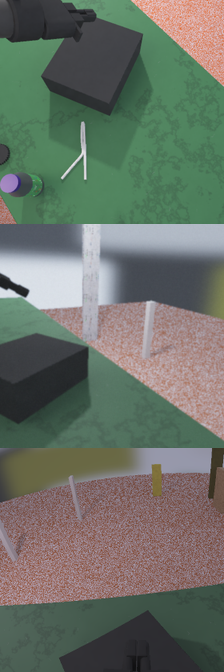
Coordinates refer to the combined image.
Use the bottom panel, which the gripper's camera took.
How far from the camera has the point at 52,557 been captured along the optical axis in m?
2.075

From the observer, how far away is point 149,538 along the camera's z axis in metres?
2.076

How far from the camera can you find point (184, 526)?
2.177 metres

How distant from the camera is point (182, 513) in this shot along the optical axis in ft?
7.944

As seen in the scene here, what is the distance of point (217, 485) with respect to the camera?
7.477 feet

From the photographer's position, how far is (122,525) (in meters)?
2.385

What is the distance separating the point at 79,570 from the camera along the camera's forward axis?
6.036 feet

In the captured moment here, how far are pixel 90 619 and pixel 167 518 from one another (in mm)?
2225

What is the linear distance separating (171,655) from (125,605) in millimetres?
192

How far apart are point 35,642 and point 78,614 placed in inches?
4.74

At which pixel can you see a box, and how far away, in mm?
(161, 655), 243 mm

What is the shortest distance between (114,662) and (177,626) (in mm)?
169

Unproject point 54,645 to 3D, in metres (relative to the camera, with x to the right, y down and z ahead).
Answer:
(-0.126, 0.177, 0.367)

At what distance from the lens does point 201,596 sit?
1.310 ft

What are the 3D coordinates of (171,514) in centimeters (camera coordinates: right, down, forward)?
(79.0, -61.7, 243.7)
